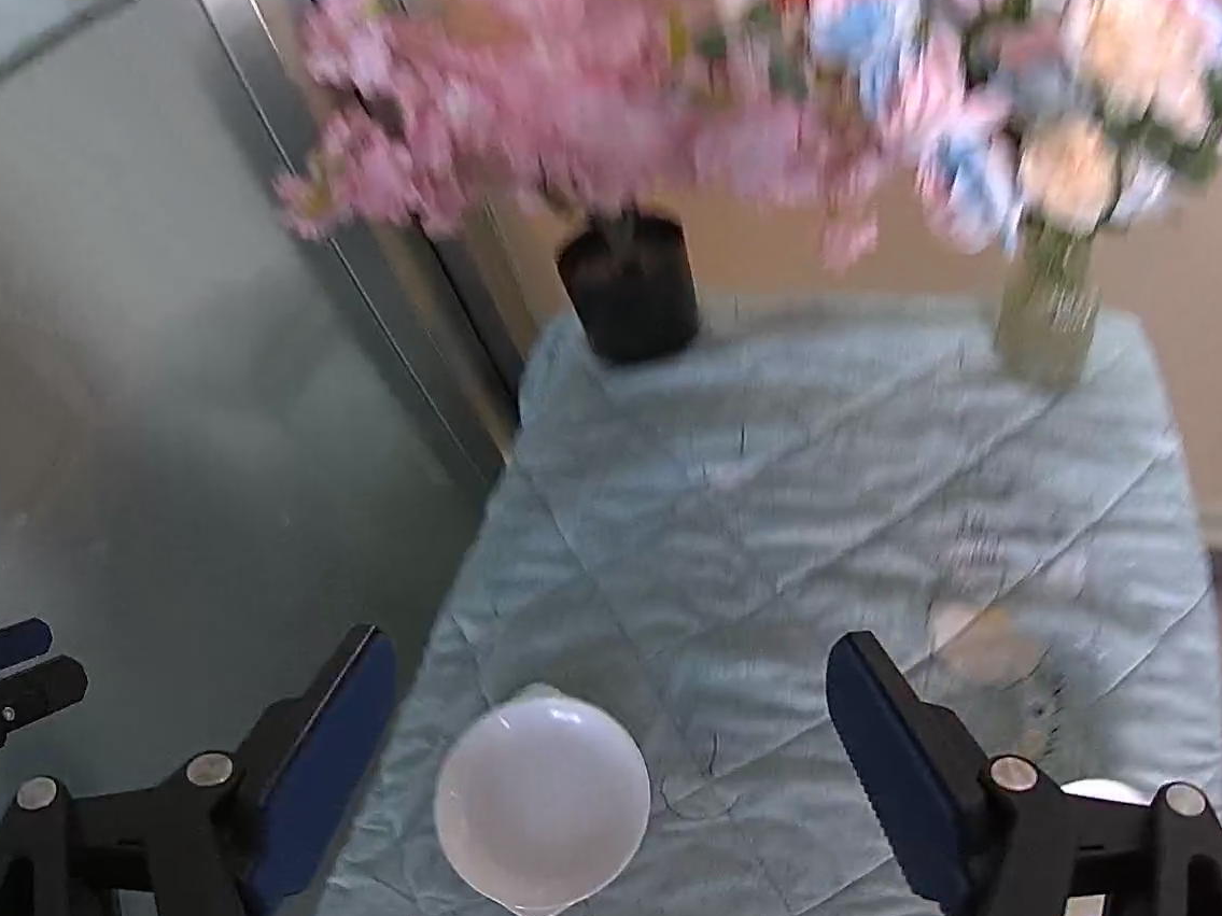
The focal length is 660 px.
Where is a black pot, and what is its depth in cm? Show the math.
Position in the image: (624, 273)
Endpoints: (572, 301), (691, 275)
Size in the image = sqrt((691 - 572)**2 + (301 - 275)**2) = 122 px
Real size ~ 11.6 cm
Distance = focal length * real size / size in the image = 660 * 11.6 / 122 = 62.8 cm
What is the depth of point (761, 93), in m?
0.328
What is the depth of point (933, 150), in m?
0.332
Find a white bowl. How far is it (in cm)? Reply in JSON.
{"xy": [541, 789], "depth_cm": 38.8}
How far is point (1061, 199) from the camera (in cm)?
29.7
